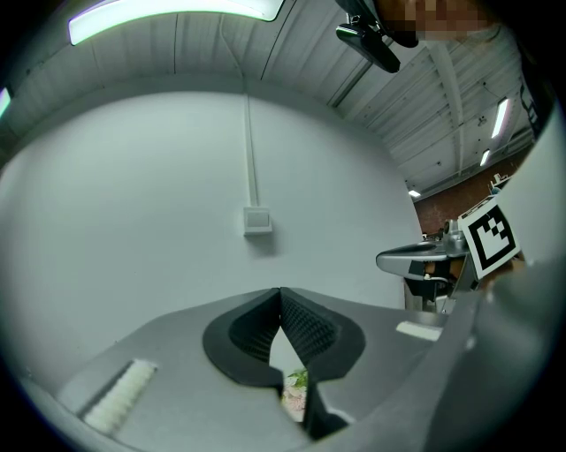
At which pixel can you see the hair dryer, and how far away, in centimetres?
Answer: Not found.
Between the surface at (262, 194) and the surface at (213, 222), how far is it, in centimetres? Leave out the unit.
Answer: 19.5
how far is it the surface at (315, 278) to the surface at (201, 129)
I need it in centimetres. Leave out the unit.
Answer: 78.0
Do you see a switch anywhere?
Answer: Yes.
